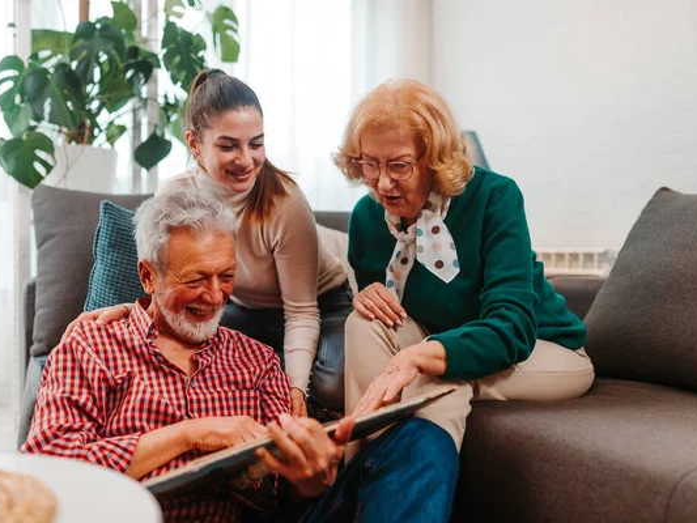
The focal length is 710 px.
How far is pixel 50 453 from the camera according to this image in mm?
1046

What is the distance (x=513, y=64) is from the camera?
3.33m

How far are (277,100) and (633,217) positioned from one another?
181 centimetres

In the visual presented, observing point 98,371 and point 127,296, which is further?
point 127,296

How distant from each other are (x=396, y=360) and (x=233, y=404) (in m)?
0.31

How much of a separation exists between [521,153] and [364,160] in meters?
1.98

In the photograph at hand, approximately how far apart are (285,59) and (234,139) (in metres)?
2.04

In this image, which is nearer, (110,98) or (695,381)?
(695,381)

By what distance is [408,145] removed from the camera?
144 centimetres

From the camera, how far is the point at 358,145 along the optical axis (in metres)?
1.50

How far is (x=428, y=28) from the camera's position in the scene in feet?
13.0

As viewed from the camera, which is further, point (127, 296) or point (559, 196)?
point (559, 196)

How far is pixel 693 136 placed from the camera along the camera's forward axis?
2.47 meters

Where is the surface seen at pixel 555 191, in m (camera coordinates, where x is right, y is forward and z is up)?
(0.90, 3.11, 0.30)

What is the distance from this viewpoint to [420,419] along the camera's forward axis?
3.91ft

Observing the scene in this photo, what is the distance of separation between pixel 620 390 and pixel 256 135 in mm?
1013

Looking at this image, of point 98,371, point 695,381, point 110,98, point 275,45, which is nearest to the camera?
point 98,371

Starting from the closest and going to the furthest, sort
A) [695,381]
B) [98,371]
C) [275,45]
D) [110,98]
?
[98,371], [695,381], [110,98], [275,45]

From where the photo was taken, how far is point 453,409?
4.14ft

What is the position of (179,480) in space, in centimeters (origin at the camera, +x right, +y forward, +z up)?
(-19, 80, -25)

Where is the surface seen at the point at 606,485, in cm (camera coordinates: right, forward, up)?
(38, 105, -33)

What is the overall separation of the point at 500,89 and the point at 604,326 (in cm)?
195

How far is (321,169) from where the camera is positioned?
371 centimetres
